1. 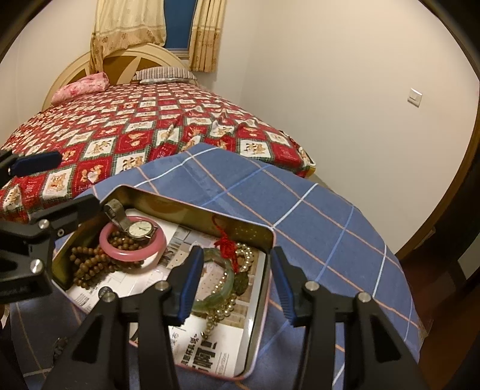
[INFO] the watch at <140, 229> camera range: 19.2 cm
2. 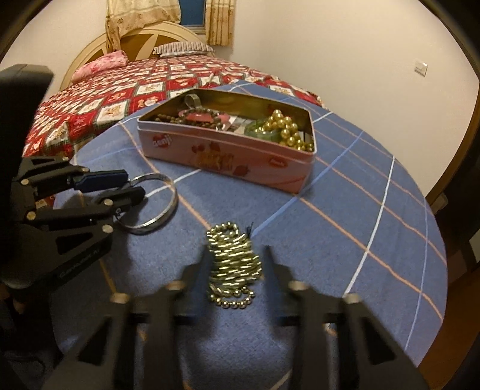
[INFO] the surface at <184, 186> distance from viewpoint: 17.7 cm
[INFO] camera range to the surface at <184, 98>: 25.6 cm
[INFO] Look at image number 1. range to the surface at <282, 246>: 23.3 cm
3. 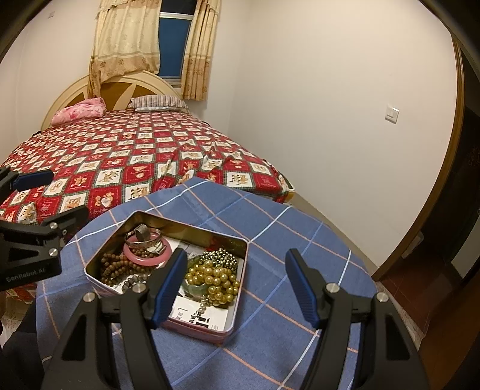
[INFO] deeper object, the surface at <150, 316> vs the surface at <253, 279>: The surface at <253, 279>
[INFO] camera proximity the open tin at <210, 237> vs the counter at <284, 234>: The open tin
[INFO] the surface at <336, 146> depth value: 118.8 cm
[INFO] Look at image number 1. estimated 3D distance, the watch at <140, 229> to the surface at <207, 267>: 8.8 cm
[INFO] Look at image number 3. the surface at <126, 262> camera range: 22.6 cm
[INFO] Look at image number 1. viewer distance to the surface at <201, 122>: 49.4 cm
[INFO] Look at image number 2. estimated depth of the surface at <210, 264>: 10.1 cm
